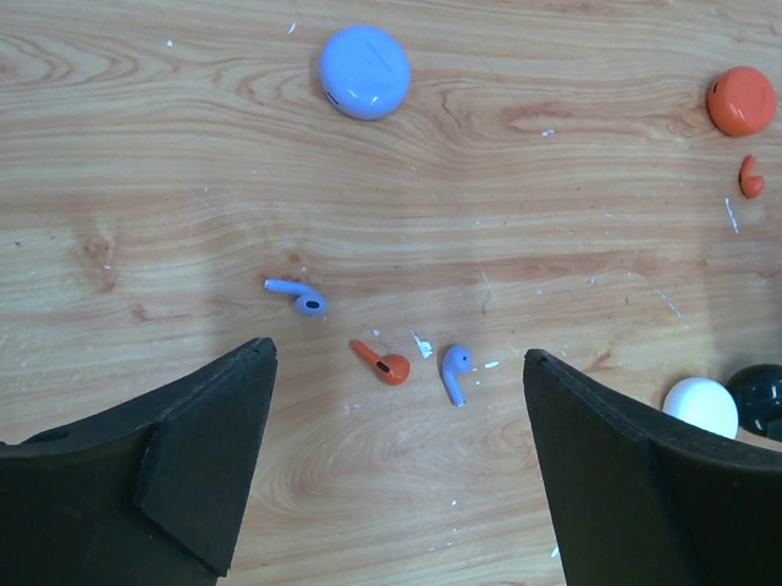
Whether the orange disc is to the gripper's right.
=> Yes
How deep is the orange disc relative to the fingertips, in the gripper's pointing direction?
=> Approximately 24.1 cm
